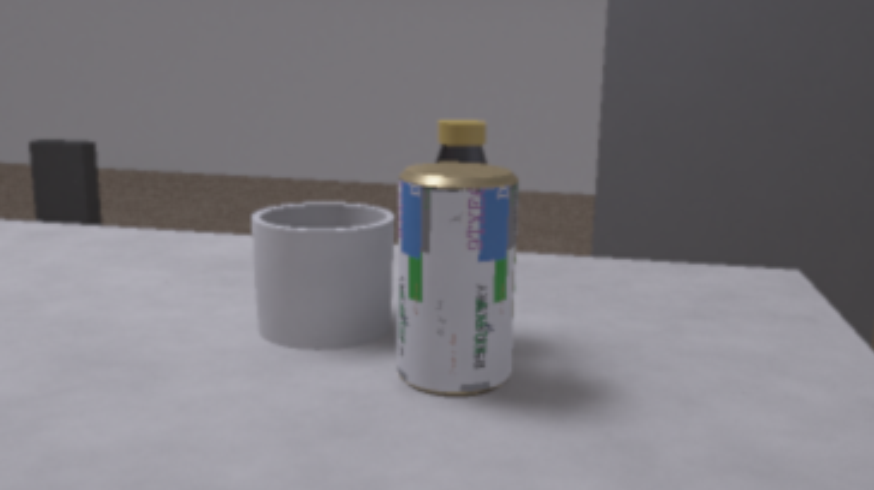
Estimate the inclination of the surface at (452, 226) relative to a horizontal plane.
90 degrees.
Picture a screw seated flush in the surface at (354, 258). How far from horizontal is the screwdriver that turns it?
0 degrees.
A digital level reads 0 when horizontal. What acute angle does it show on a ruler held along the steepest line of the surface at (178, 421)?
0 degrees.
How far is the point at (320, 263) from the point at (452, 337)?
11 centimetres.
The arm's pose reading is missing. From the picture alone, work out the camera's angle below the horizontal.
13 degrees.
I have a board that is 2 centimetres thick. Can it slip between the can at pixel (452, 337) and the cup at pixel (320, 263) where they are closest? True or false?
True.
